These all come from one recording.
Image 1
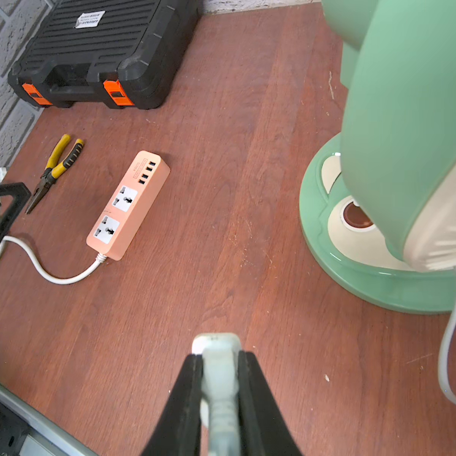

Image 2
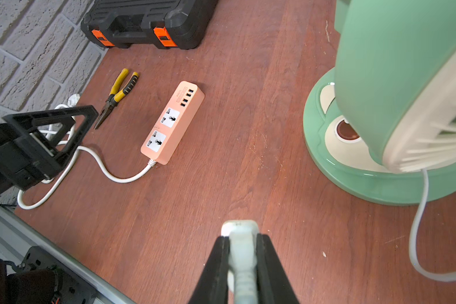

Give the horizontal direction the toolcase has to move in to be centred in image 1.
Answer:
right
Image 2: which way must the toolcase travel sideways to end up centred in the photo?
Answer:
right
